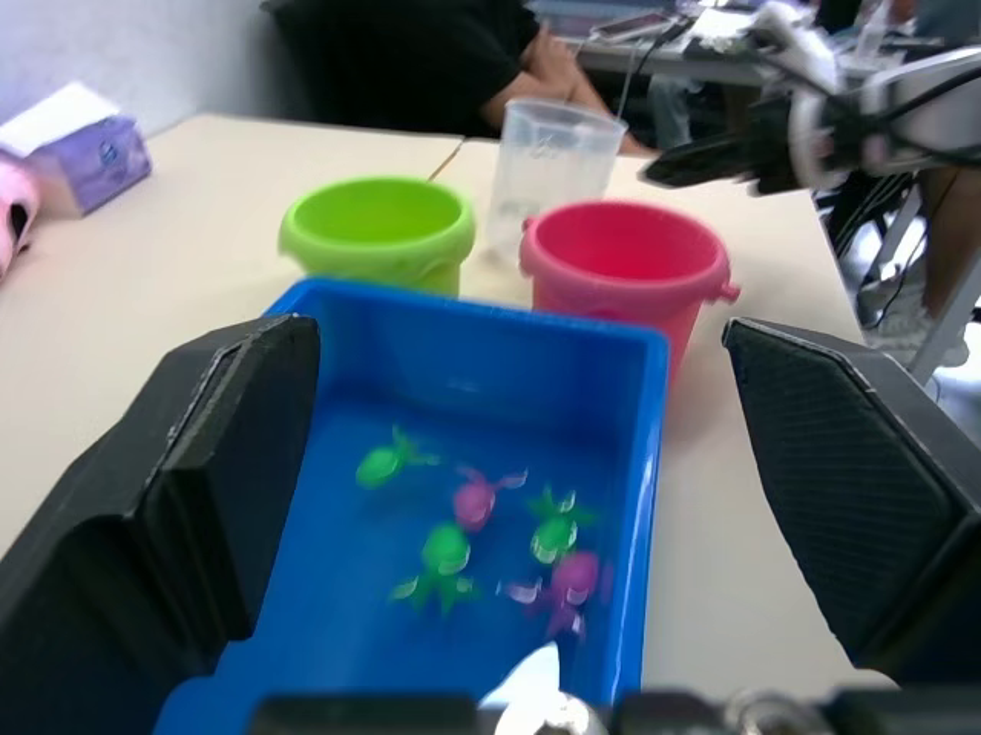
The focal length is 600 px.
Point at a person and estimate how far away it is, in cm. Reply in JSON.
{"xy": [445, 60], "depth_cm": 87.7}
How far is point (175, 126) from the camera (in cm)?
78.0
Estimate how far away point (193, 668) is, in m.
0.07
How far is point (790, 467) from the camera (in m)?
0.08
